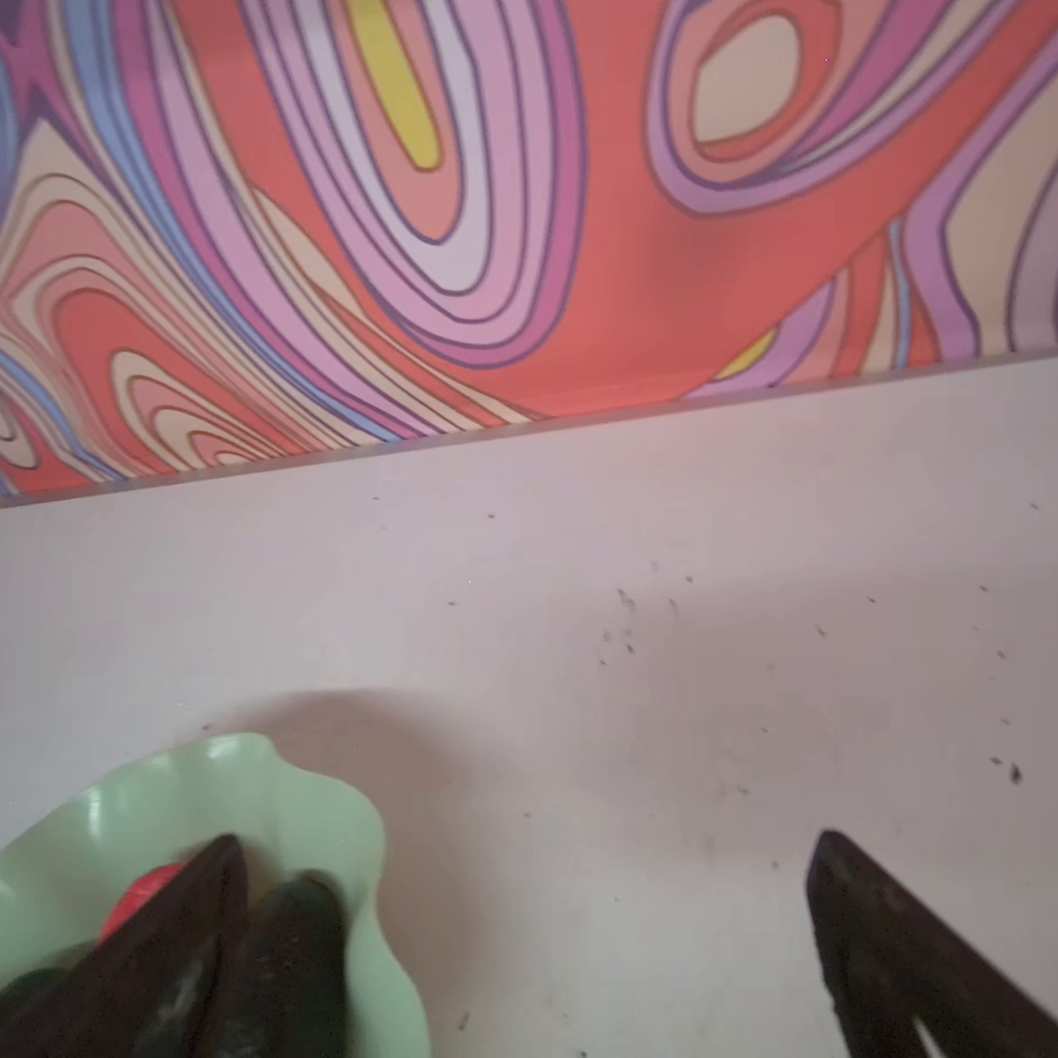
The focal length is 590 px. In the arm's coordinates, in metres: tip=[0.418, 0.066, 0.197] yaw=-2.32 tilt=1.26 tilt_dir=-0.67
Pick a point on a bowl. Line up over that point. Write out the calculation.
Bowl: pixel (32, 909)
Spot straight below the gripper: (627, 1028)
Offset right in the picture ≈ -0.248 m
Offset up in the picture ≈ 0.042 m
Picture right, in the arm's axes = (cos(yaw), sin(yaw)) = (cos(-2.32), sin(-2.32)) = (-0.681, -0.732)
Picture up, in the arm's axes = (-sin(yaw), cos(yaw)) = (0.732, -0.681)
Move = offset right · picture right + offset up · picture up = -0.248 · (-0.681, -0.732) + 0.042 · (0.732, -0.681) = (0.200, 0.153) m
Goal = tip + move = (0.418, 0.066) + (0.200, 0.153) = (0.618, 0.219) m
Length of the move = √(0.200² + 0.153²) = 0.252 m
Lined up before moving (within 0.02 m)? 0.252 ≥ 0.02, so no
